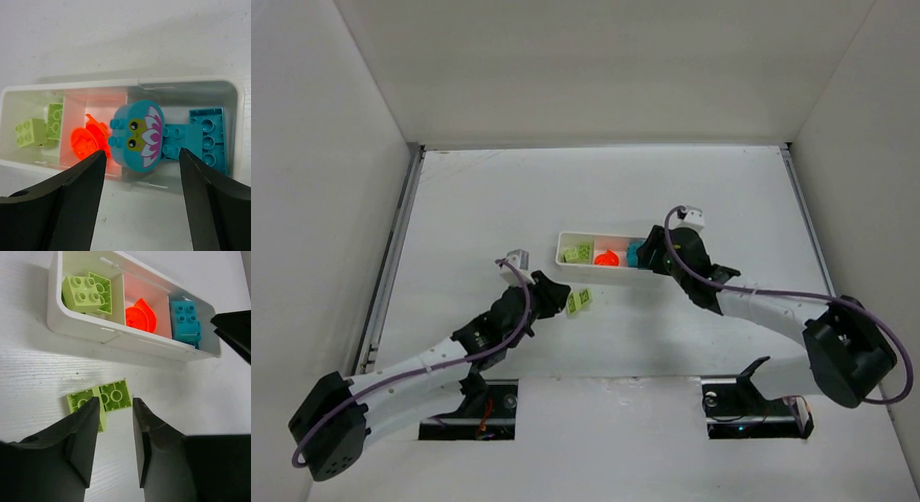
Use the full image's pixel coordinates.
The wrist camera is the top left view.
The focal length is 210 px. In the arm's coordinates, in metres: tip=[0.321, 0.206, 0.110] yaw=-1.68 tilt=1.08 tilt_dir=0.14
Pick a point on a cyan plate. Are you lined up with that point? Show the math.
Cyan plate: at (209, 136)
Spot straight below the gripper: (164, 154)
Offset right in the picture ≈ 0.038 m
Offset up in the picture ≈ 0.016 m
Picture right, in the arm's axes = (cos(yaw), sin(yaw)) = (cos(-1.68), sin(-1.68)) = (-0.109, -0.994)
Picture up, in the arm's axes = (-sin(yaw), cos(yaw)) = (0.994, -0.109)
Move = offset right × picture right + offset up × picture up = 0.038 × (-0.109, -0.994) + 0.016 × (0.994, -0.109) = (0.012, -0.040) m
New position = tip + move = (0.321, 0.206) + (0.012, -0.040) = (0.333, 0.166) m
Distance to move = √(0.012² + (-0.040)²) = 0.042 m
Lined up (within 0.02 m)? 0.042 ≥ 0.02, so no
